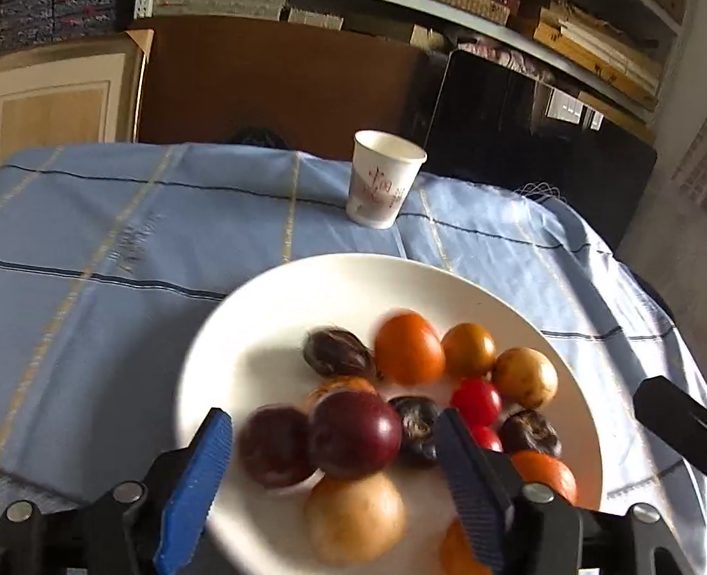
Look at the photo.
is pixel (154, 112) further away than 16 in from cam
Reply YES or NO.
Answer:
YES
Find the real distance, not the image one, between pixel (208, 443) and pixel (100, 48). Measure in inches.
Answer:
49 in
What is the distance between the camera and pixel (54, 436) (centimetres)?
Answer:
Close to 16 cm.
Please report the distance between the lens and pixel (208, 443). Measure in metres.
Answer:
0.09 m from the camera.
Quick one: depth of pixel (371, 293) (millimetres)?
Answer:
Looks like 290 mm.
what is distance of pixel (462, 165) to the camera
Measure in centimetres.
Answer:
Pixel (462, 165) sits about 117 cm away.
